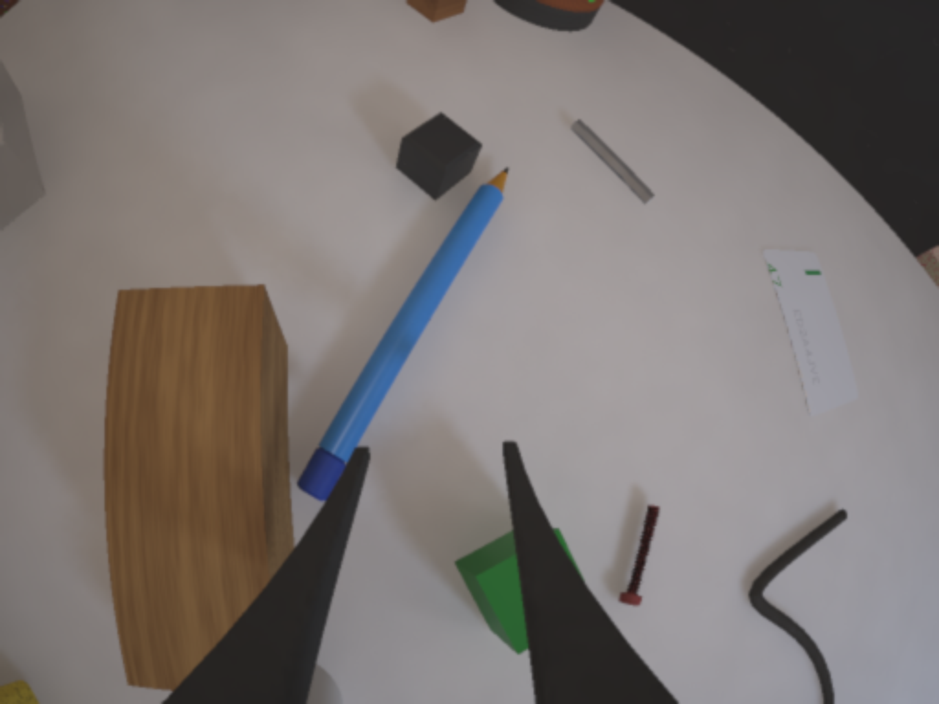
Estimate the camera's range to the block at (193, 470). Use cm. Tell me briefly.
The block at (193, 470) sits about 8.3cm away.

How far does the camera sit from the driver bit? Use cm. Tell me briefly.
Estimated at 18.9cm.

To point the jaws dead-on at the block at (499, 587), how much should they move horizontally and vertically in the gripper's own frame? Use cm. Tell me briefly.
Go 1.6cm to the right and 3.0cm down.

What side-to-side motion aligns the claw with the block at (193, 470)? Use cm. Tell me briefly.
Close to 4.6cm to the left.

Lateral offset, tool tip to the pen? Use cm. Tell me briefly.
It's 1.1cm to the left.

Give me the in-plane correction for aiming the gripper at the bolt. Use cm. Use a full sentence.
Move 6.6cm to the right and 4.9cm down to align with the bolt.

